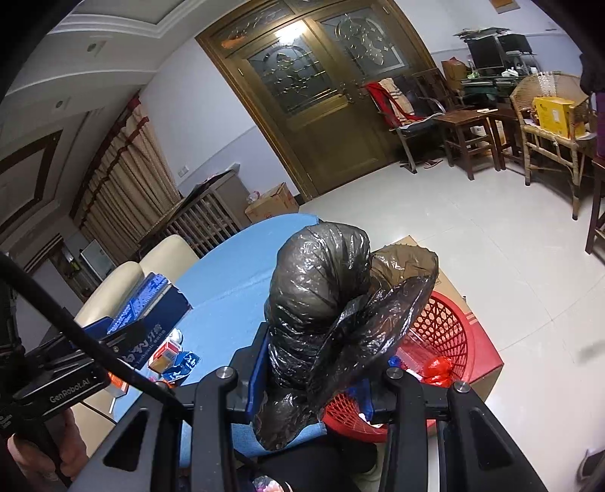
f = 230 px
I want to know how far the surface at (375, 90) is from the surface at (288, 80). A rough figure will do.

97 cm.

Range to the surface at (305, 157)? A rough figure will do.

255 cm.

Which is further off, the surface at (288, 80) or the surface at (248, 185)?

The surface at (248, 185).

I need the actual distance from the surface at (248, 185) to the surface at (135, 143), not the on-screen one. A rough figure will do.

183 cm.

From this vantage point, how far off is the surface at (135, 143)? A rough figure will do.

222 cm.

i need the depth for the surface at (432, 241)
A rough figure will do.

121 cm.

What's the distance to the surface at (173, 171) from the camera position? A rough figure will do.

263 cm.

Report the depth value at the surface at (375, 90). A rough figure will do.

186 cm.

